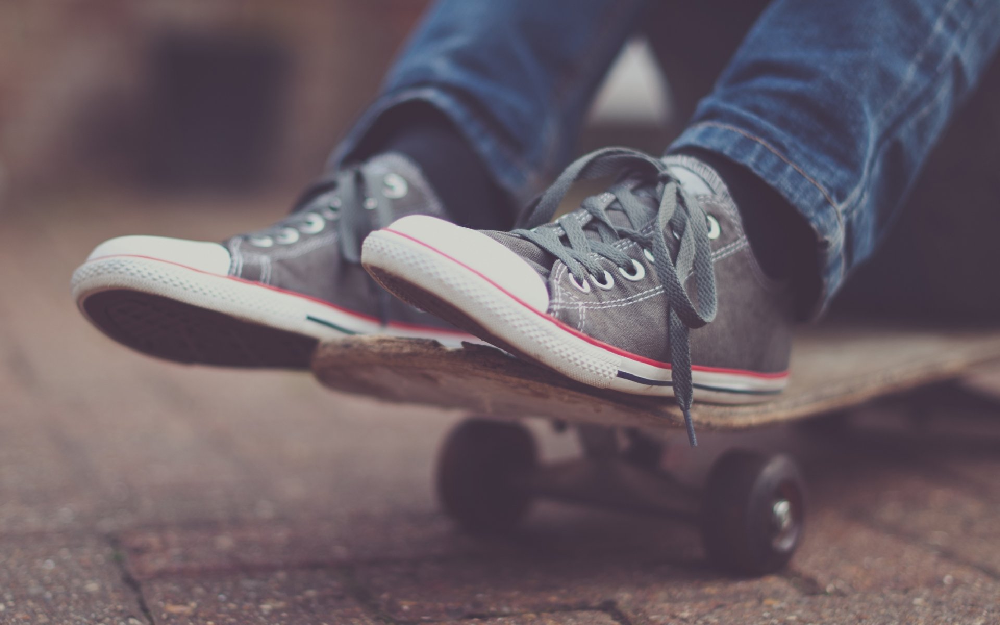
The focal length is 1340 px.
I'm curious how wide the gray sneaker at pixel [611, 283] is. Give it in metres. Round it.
Looks like 0.11 m.
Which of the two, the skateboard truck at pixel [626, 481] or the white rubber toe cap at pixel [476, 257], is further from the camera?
The skateboard truck is deeper.
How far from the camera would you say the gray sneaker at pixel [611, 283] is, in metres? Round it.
I'd say 0.64 m.
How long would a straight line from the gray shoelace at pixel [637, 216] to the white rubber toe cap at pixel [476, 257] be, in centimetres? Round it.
11 cm or so.
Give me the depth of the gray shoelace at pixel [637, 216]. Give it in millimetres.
It's 677 mm away.
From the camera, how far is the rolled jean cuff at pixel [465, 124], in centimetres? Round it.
Looks like 82 cm.
